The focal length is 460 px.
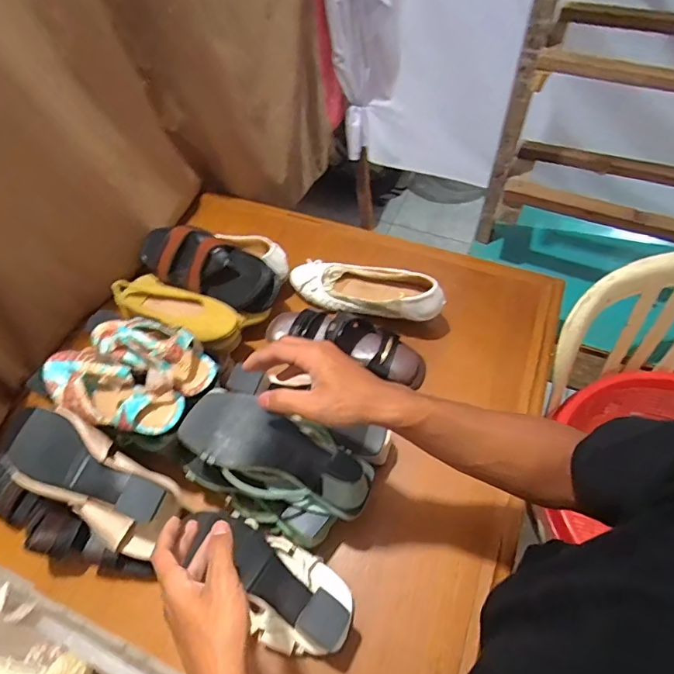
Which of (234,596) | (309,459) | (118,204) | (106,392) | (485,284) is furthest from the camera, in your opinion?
(485,284)

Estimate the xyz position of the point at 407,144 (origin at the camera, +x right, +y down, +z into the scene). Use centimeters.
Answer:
(15.9, -43.5, 103.7)

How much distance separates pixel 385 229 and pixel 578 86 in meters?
1.262

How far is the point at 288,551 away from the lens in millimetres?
578

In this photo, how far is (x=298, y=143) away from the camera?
40.40 inches

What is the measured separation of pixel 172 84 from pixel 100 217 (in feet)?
0.833

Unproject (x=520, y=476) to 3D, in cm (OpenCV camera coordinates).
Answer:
(16.6, 12.6, 42.0)

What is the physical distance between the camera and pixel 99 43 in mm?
617

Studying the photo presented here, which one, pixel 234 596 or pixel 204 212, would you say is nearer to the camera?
pixel 234 596

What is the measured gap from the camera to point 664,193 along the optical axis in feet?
2.935

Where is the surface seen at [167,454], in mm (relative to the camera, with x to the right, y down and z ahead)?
(-239, 165, 656)

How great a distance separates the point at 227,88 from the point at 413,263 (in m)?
0.433

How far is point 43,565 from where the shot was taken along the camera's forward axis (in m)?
0.613

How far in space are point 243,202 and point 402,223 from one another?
110.4 centimetres

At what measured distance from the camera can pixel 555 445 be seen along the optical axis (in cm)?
42.0

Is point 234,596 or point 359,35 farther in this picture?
point 359,35

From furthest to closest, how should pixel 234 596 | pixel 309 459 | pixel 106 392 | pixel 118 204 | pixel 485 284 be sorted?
pixel 485 284
pixel 118 204
pixel 106 392
pixel 309 459
pixel 234 596

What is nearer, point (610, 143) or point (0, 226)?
point (0, 226)

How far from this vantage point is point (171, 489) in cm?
58.5

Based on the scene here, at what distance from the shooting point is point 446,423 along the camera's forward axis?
0.418 meters

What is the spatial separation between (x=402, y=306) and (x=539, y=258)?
1.586 ft

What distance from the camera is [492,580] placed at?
573 mm

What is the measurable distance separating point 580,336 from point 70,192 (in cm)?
78.0
